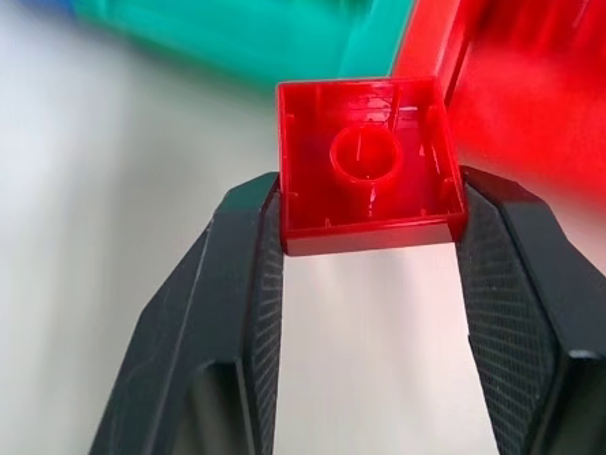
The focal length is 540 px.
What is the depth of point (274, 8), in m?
0.157
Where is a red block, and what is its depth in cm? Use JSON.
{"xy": [371, 180], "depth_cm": 8.9}
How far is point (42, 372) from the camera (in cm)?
14.0
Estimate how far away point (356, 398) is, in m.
0.124
